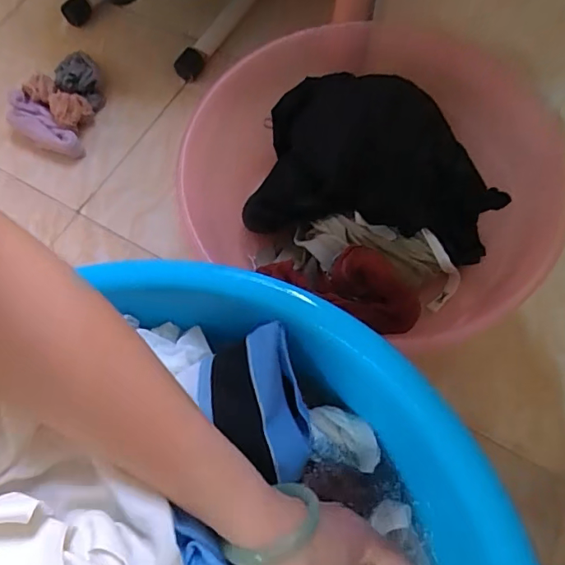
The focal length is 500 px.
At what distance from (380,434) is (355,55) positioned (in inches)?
16.03

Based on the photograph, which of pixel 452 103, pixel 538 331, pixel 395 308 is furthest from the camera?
pixel 452 103

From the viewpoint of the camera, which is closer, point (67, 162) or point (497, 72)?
point (497, 72)

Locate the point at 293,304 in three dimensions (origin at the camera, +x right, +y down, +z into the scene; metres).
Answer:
(0.008, 0.016, 0.365)

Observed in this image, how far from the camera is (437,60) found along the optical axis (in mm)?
554

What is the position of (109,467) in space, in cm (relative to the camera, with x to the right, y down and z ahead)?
(-10.2, 10.9, 29.2)

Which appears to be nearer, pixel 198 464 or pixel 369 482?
pixel 198 464

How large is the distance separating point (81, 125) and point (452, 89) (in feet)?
1.50

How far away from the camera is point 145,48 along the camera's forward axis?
73.5 centimetres

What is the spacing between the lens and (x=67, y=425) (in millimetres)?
271

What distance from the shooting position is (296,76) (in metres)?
0.53

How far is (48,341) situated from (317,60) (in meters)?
0.42

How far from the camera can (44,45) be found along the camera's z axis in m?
0.72

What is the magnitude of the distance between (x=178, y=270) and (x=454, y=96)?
409 mm

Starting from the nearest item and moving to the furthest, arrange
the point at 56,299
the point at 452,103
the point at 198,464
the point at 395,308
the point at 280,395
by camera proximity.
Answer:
the point at 56,299 < the point at 198,464 < the point at 280,395 < the point at 395,308 < the point at 452,103

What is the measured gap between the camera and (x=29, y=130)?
0.61 meters

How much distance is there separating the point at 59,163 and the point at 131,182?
10.1 cm

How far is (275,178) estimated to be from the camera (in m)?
0.55

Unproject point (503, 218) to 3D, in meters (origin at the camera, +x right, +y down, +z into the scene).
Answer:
(0.228, -0.066, 0.512)

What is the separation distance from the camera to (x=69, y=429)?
0.896ft

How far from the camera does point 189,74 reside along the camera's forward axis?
25.85 inches

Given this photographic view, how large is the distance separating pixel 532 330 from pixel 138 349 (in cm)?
41.7

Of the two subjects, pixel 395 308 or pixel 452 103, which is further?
pixel 452 103
